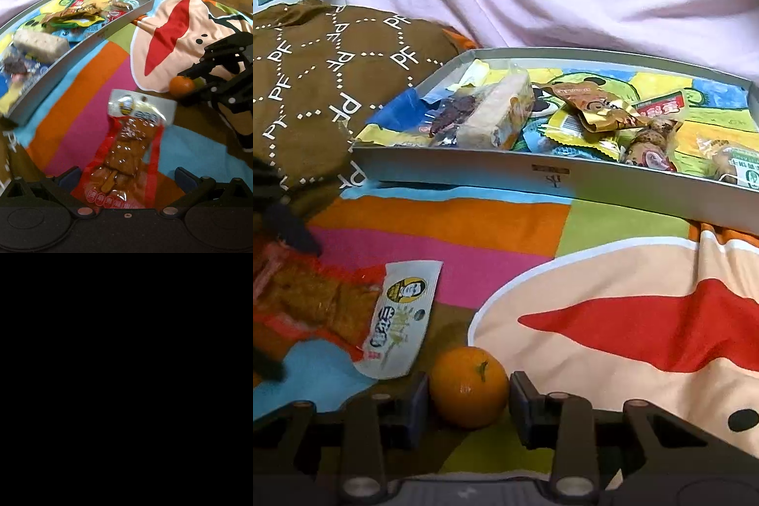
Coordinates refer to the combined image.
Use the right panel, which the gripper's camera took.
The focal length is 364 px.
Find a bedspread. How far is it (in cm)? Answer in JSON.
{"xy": [685, 325], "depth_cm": 16.6}
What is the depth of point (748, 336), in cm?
14.3
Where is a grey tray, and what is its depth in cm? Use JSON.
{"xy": [564, 184], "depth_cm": 21.3}
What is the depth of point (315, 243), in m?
0.242
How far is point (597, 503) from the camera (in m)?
0.052
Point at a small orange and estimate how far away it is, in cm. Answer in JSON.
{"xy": [468, 385], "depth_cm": 13.1}
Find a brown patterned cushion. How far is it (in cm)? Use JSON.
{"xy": [309, 86], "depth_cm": 29.6}
